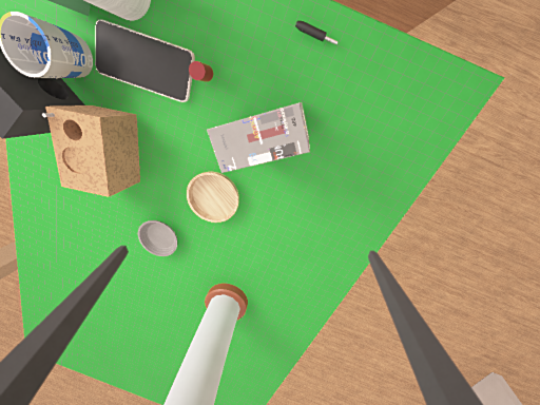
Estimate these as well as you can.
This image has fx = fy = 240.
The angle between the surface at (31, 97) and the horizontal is 90°.
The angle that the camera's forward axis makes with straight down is 24°.
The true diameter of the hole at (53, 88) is 0.037 meters.
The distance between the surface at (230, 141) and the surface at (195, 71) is 0.144 meters.
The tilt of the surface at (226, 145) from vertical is 90°.
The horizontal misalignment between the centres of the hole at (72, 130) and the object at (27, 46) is 0.107 meters.
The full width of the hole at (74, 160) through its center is 0.039 meters.
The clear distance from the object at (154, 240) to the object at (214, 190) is 0.064 meters.
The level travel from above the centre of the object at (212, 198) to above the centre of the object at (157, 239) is 0.150 meters.
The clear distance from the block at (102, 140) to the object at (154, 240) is 0.072 meters.
